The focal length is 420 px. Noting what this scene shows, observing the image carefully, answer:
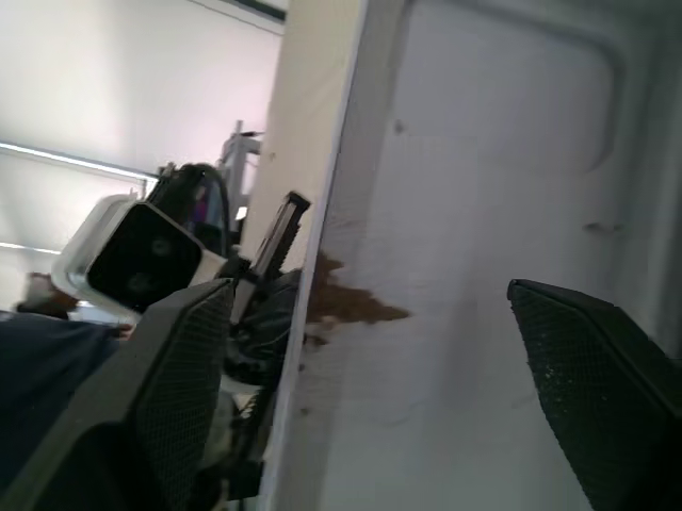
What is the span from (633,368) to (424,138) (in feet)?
0.273

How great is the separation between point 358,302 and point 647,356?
2.87 inches

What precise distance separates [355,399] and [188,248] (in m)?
0.099

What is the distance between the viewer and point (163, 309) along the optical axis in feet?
0.248

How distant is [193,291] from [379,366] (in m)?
0.062

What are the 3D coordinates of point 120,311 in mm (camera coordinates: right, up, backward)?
(-81, -21, -159)

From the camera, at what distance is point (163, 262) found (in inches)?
6.68

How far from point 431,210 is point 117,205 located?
0.124m

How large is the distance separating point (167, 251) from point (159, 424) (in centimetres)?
12.2

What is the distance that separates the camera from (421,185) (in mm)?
126

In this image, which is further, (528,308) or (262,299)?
(262,299)

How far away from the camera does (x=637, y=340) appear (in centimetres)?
6.8

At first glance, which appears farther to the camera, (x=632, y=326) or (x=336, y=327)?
(x=336, y=327)

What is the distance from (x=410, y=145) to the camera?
4.92 inches

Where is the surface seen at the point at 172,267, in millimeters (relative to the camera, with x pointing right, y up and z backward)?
(-67, -5, -172)

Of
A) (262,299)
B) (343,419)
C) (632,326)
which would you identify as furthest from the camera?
(262,299)

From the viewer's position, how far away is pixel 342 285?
125mm

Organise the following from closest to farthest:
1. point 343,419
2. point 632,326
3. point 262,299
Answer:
point 632,326
point 343,419
point 262,299

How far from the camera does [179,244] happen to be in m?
0.177

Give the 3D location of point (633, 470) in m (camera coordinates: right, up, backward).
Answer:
(0.044, -0.032, -0.062)

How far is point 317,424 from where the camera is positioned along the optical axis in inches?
4.79

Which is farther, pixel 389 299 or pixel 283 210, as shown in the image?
pixel 283 210

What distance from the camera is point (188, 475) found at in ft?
0.237
